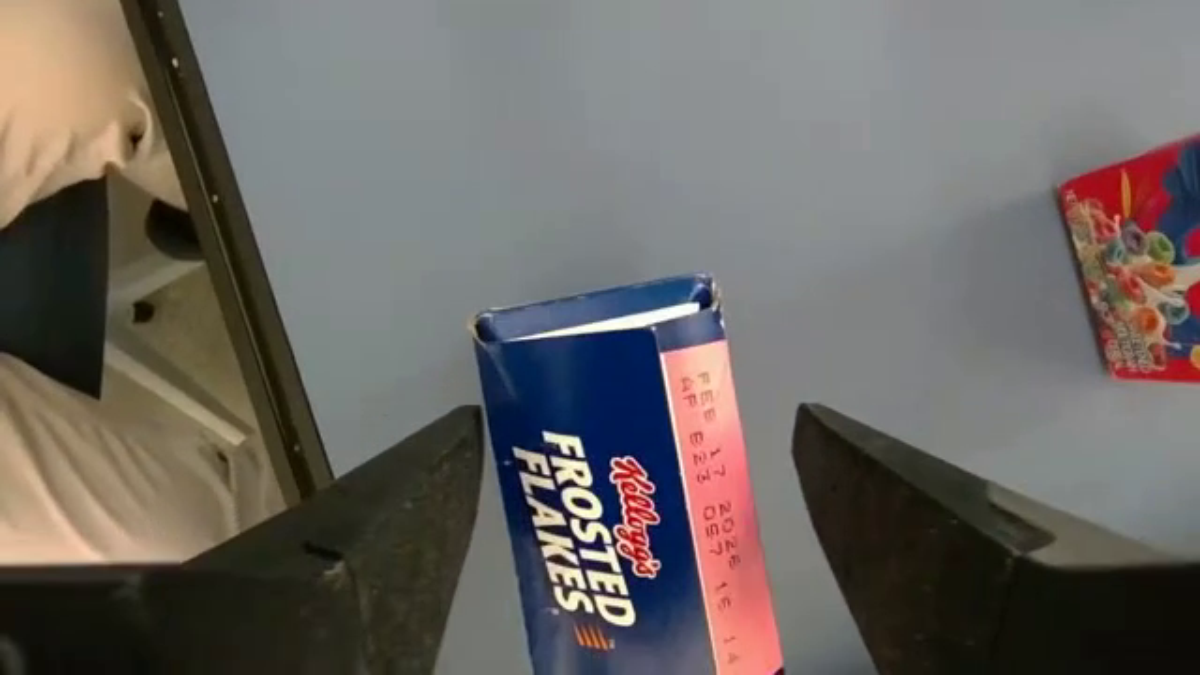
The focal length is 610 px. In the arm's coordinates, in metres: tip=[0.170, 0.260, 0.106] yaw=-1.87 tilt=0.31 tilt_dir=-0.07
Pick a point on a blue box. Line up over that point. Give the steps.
Blue box: at (619, 477)
Spot straight below the gripper: (656, 436)
Gap right in the picture ≈ -0.005 m
Gap up in the picture ≈ -0.004 m
Picture right, in the arm's axes = (cos(yaw), sin(yaw)) = (cos(-1.87), sin(-1.87)) = (-0.295, -0.956)
Picture up, in the arm's axes = (-sin(yaw), cos(yaw)) = (0.956, -0.295)
Move = gap right * picture right + gap up * picture up = -0.005 * (-0.295, -0.956) + (-0.004) * (0.956, -0.295) = (-0.002, 0.006) m
Goal = tip + move = (0.170, 0.260) + (-0.002, 0.006) = (0.168, 0.266) m
Distance to move = sqrt((-0.002)^2 + 0.006^2) = 0.006 m
Lined up before the move (within 0.02 m)? 0.006 < 0.02, so yes
